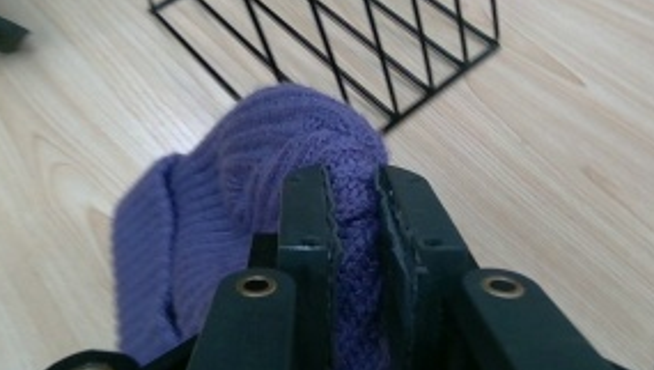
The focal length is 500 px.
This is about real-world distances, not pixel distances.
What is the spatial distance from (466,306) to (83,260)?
0.25 metres

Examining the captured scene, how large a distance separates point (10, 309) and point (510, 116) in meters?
0.30

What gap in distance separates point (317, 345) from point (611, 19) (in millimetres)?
362

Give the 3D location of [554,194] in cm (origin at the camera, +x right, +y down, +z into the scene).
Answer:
(12.7, 0.5, 28.4)

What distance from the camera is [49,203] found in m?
0.29

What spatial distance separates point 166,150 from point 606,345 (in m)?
0.26

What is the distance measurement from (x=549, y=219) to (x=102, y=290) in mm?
244

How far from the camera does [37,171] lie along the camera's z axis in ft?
0.97

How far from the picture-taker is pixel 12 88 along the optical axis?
32.8cm

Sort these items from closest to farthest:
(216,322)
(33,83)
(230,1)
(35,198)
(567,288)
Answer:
(216,322) < (567,288) < (35,198) < (33,83) < (230,1)

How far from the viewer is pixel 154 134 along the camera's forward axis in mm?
307

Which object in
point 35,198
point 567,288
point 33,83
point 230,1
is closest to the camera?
point 567,288

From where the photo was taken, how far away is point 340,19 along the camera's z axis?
0.35 m

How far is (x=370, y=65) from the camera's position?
0.33 metres

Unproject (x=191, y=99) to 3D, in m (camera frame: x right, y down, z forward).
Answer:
(-0.088, -0.055, 0.320)

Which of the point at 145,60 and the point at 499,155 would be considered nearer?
the point at 499,155

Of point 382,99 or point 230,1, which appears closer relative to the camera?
point 382,99

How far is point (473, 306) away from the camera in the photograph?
6.7 centimetres

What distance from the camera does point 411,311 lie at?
0.256 ft

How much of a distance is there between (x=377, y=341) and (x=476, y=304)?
0.03 m

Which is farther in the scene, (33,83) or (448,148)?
(33,83)

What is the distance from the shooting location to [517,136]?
0.991 feet

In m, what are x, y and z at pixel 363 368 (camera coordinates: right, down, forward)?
(0.007, 0.034, 0.093)
